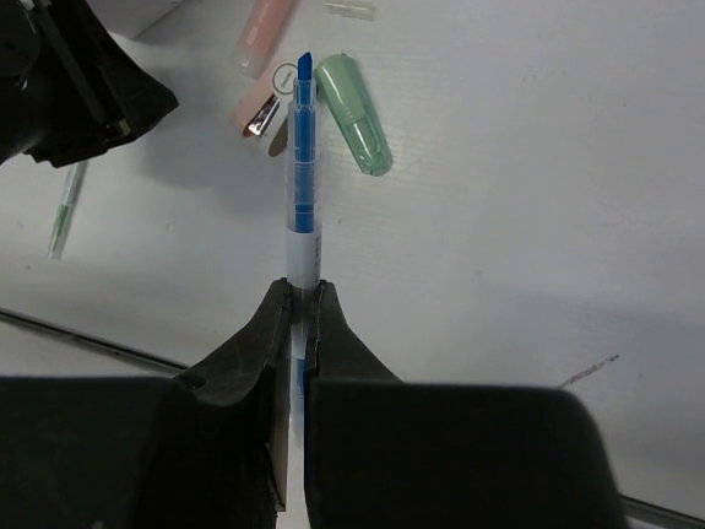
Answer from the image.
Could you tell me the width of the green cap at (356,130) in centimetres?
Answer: 2.7
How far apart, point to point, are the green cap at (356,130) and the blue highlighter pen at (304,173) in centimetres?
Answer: 21.1
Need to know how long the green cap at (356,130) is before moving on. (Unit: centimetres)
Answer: 8.7
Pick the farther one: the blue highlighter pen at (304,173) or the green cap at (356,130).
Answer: green cap
